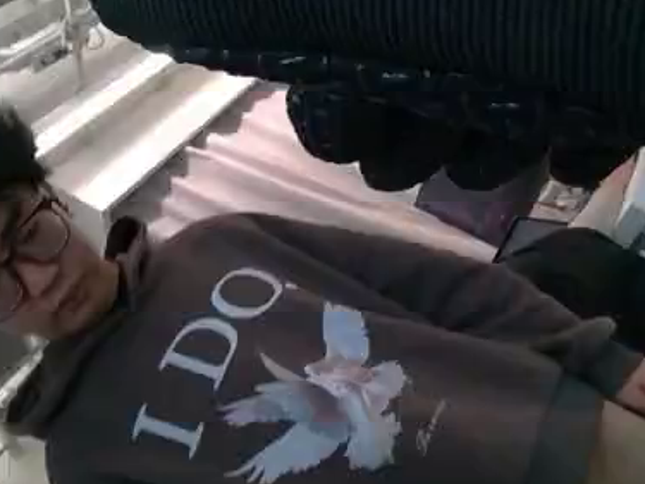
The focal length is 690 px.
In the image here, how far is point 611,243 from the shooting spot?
1.342m

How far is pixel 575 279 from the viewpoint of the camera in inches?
50.64

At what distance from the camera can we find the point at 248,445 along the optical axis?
63.3 cm

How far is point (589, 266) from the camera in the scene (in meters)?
1.303

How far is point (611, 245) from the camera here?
133.6cm

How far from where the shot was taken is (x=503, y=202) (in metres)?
2.198
